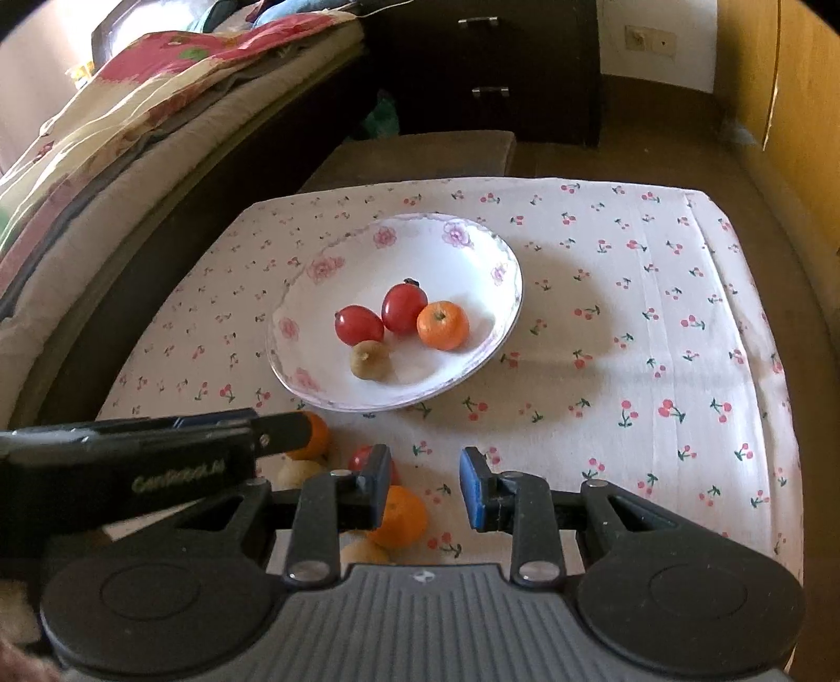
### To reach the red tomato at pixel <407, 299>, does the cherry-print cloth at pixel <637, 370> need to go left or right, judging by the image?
left

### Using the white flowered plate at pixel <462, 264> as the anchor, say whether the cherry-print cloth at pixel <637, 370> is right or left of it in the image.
right

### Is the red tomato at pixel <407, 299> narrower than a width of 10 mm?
no

